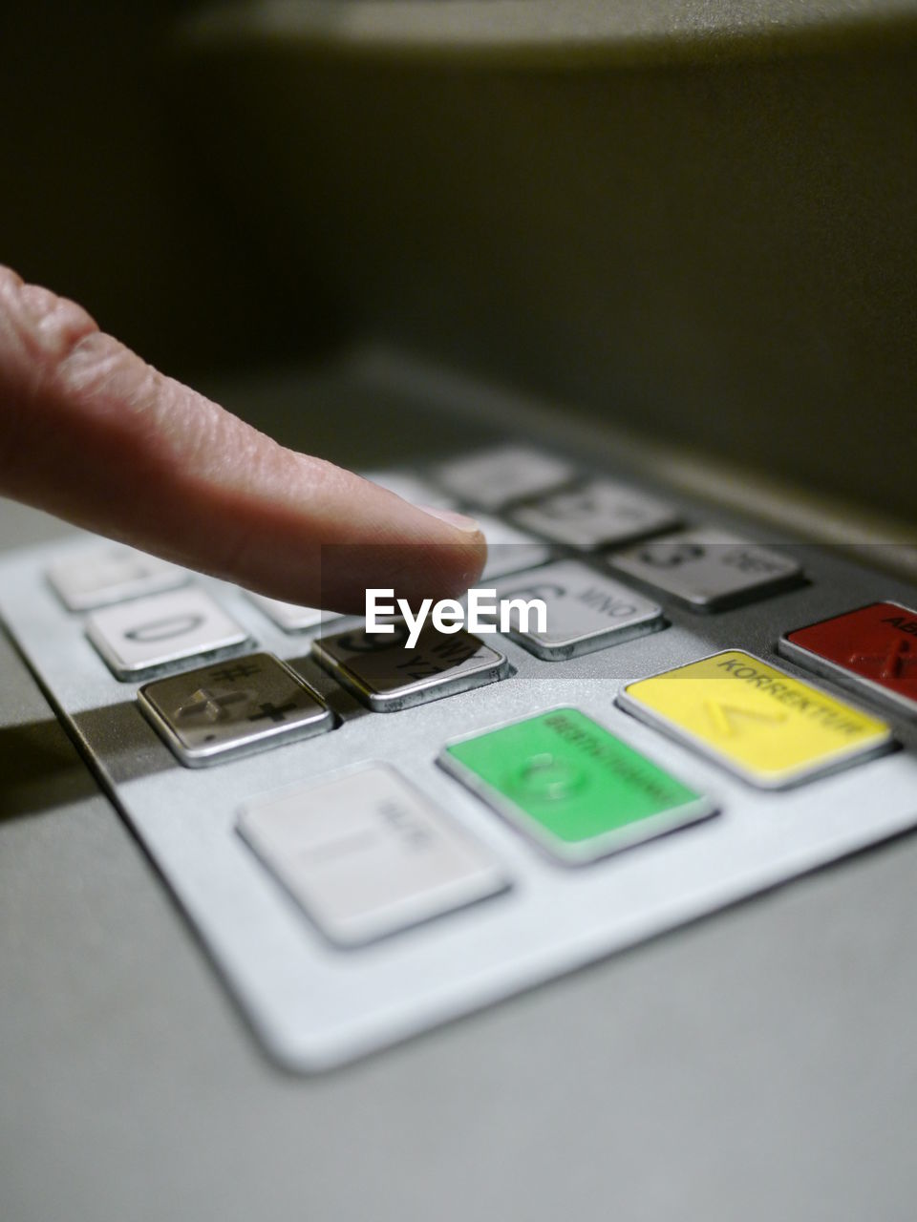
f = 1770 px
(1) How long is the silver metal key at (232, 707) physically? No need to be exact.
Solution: ~2 cm.
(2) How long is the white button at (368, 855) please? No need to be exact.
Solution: ~3 cm.
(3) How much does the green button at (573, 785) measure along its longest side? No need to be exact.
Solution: ~3 cm.
